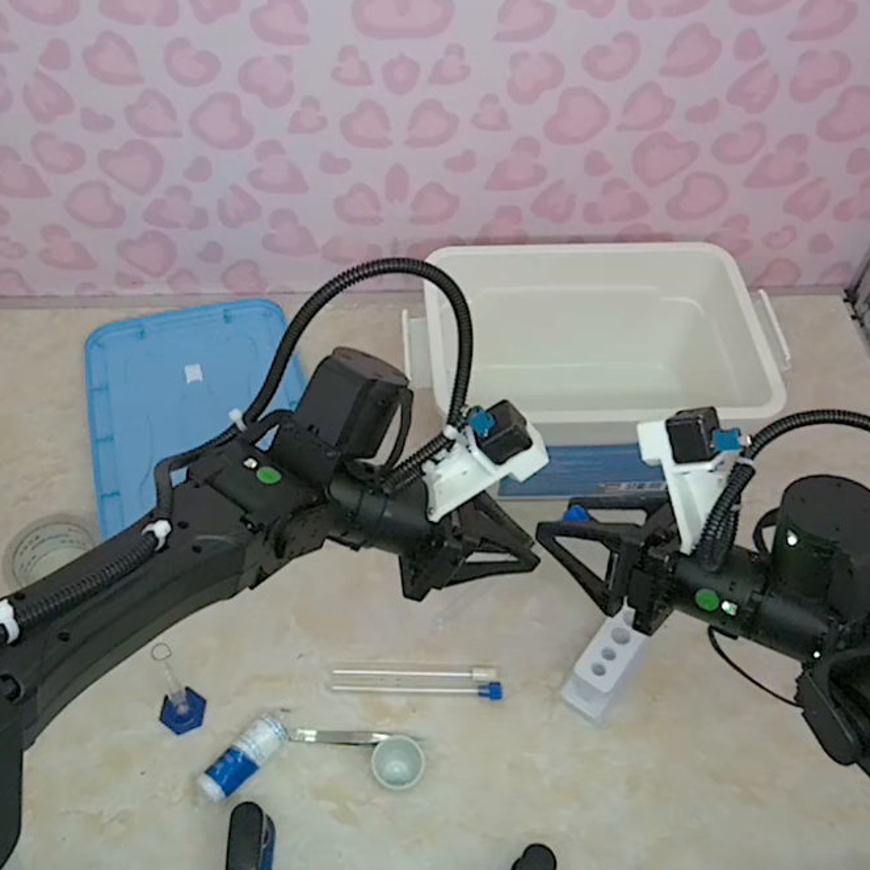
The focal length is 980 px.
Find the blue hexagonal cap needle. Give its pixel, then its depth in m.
(180, 710), 0.894 m
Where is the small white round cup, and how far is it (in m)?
(398, 763), 0.856 m
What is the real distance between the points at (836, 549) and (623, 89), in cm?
64.0
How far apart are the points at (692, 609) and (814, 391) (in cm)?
58.7
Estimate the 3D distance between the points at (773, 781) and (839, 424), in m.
0.391
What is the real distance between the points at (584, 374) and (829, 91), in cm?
40.0
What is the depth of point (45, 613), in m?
0.490
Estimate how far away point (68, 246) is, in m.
1.204
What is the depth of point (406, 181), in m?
1.137
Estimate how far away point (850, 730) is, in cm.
55.6
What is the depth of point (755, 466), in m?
0.633
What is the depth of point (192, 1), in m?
0.971
